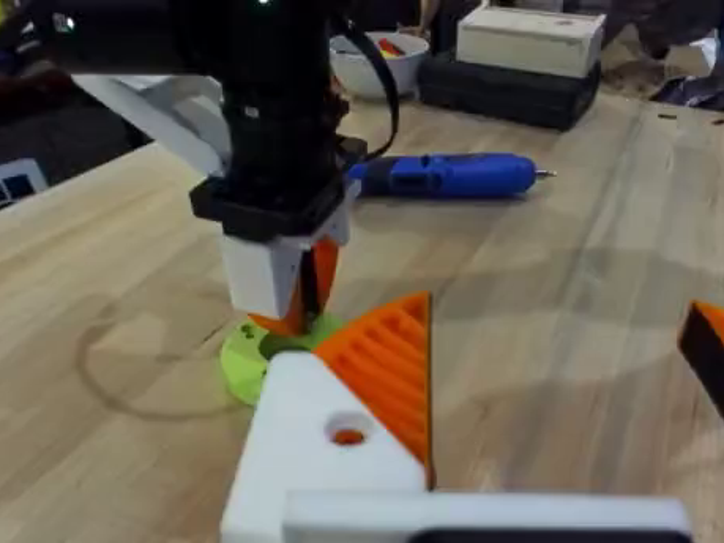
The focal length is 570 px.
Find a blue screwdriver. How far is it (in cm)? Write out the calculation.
Location: (440, 174)
Edges: (449, 153), (451, 197)
Span in pixels = √((451 - 449)² + (197 - 153)²) = 44 px
Real span ≈ 4.6 cm
Depth = focal length × real span / span in pixels = 570 × 4.6 / 44 = 59.6 cm
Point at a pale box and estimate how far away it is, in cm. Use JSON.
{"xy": [526, 38], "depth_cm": 78.1}
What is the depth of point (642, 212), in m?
0.605
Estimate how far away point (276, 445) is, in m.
0.128
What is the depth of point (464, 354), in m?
0.421
